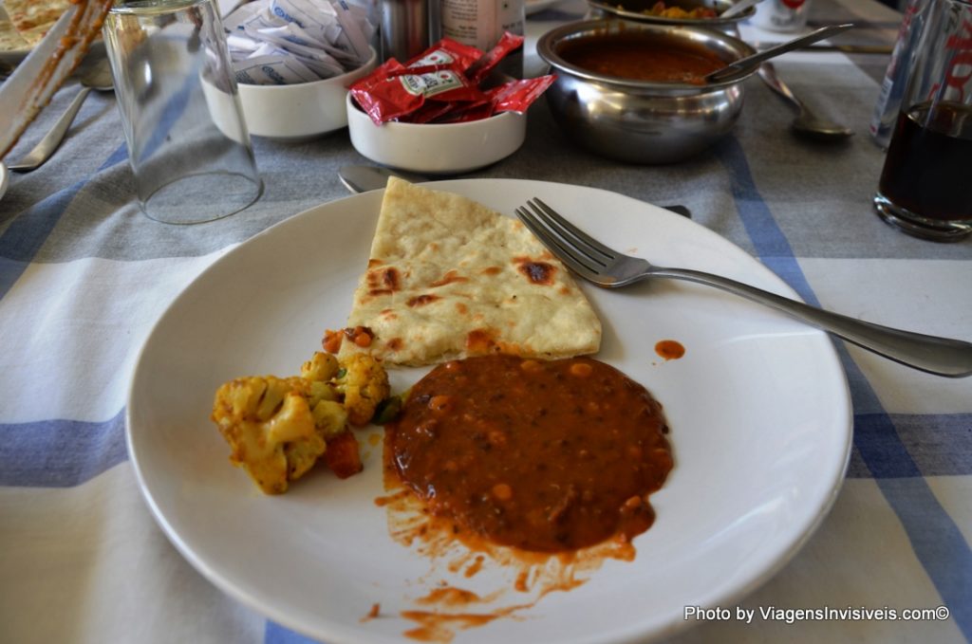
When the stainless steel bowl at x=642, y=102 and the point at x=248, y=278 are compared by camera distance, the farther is the stainless steel bowl at x=642, y=102.
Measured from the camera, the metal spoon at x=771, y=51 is 23 in away.
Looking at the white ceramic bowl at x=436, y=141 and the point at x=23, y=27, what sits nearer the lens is the white ceramic bowl at x=436, y=141.
